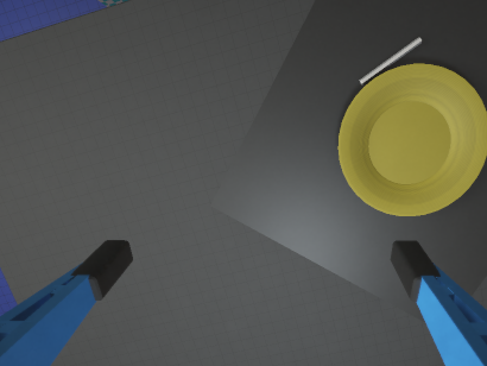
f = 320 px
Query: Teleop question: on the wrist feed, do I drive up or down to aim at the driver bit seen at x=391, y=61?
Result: Up.
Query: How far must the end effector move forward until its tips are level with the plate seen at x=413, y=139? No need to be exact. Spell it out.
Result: Twenty-six centimetres.
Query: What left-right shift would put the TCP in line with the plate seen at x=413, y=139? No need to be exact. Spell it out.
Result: Fourteen centimetres to the right.
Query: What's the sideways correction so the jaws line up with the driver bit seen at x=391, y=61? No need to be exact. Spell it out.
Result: Eleven centimetres to the right.
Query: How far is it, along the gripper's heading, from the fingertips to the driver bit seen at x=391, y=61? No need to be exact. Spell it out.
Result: Twenty-seven centimetres.
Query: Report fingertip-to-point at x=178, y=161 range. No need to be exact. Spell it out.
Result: Twenty-nine centimetres.
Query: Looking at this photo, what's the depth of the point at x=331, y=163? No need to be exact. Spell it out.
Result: Thirty-six centimetres.
